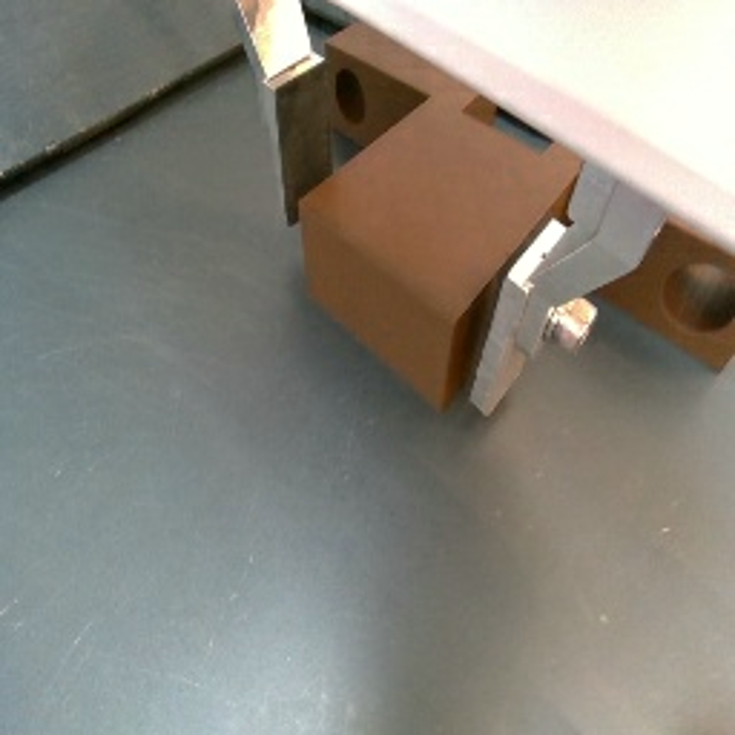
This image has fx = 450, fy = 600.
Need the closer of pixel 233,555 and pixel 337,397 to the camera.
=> Pixel 233,555.
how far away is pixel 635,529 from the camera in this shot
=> 118mm.
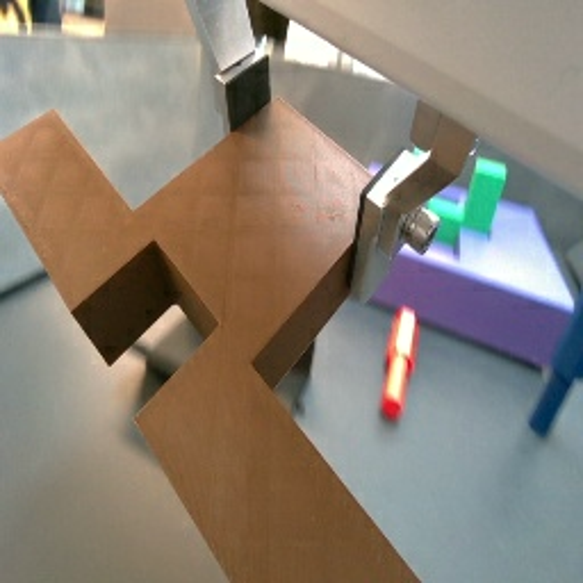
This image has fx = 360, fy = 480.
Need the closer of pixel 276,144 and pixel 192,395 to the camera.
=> Pixel 192,395.
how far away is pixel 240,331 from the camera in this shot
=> 113mm.
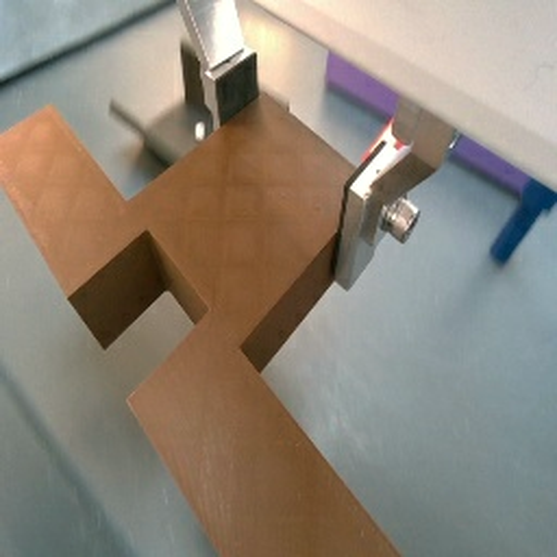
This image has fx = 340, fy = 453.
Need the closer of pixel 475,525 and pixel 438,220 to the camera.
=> Pixel 475,525.
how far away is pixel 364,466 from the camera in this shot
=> 192mm.
